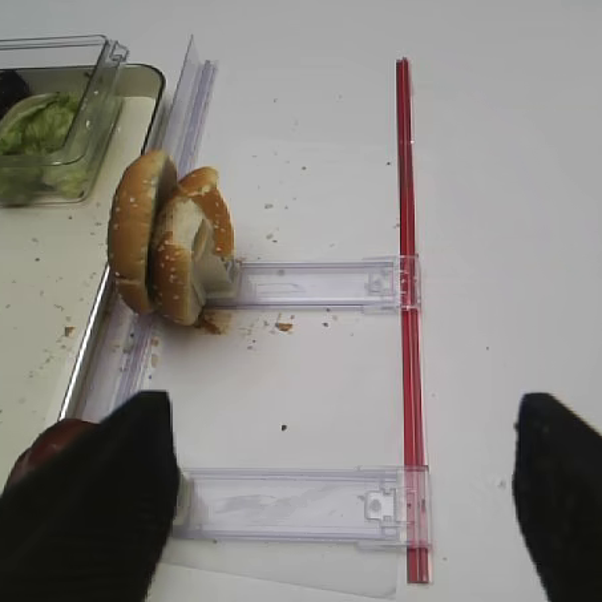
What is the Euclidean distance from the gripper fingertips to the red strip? Roughly 0.253 metres
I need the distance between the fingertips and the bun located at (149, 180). Roughly 0.254 metres
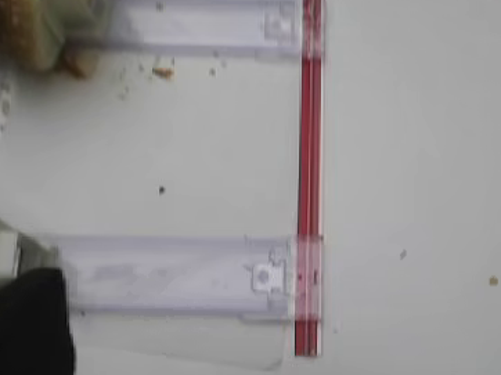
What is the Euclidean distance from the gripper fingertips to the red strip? Roughly 0.218 metres
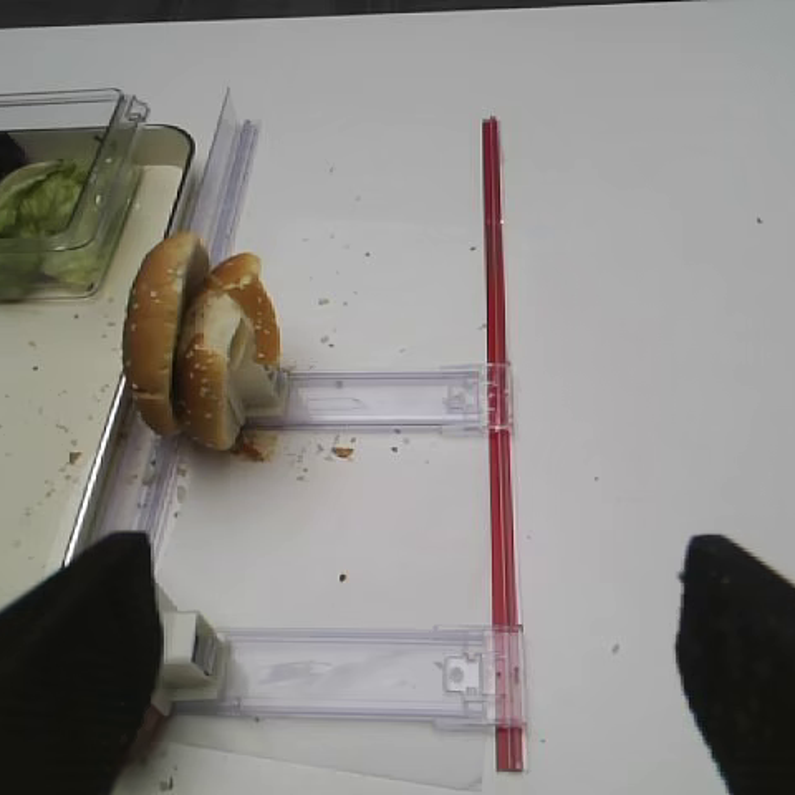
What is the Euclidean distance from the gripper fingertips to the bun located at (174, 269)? Roughly 0.255 metres
